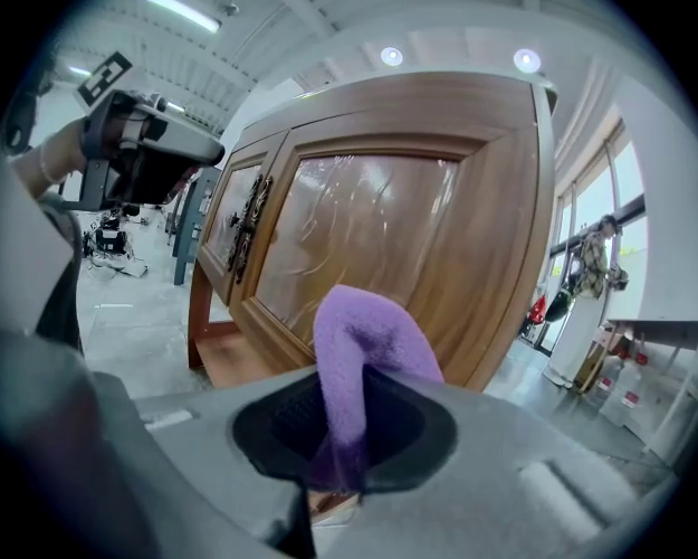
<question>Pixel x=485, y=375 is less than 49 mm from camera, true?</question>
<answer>No.</answer>
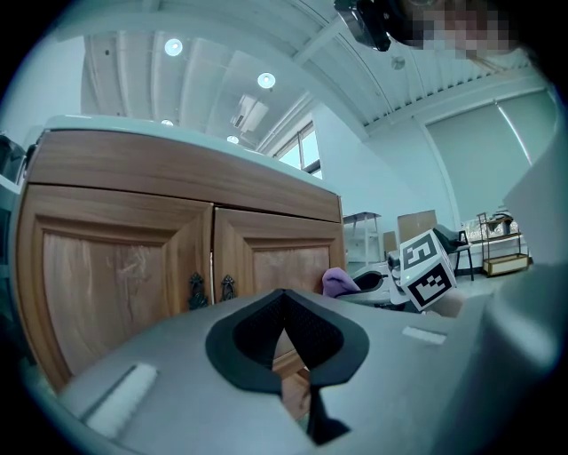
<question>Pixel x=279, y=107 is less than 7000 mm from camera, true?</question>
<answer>Yes.</answer>
